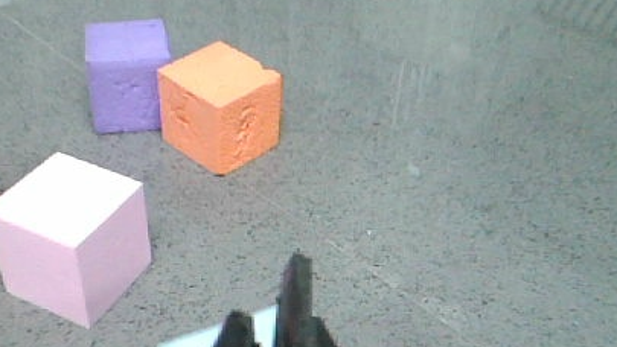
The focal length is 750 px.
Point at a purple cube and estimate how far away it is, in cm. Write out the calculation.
Pixel: (125, 54)
Edge pixels: (125, 22), (133, 130)
Apparent span = √((133 - 125)² + (130 - 22)²) = 108 px
Real span ≈ 7.9 cm
Depth = focal length · real span / apparent span = 750 · 7.9 / 108 = 54.9 cm
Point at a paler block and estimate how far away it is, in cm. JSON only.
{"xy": [69, 229], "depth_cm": 38.0}
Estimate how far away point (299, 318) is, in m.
0.108
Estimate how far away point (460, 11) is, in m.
0.722
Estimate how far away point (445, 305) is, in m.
0.432
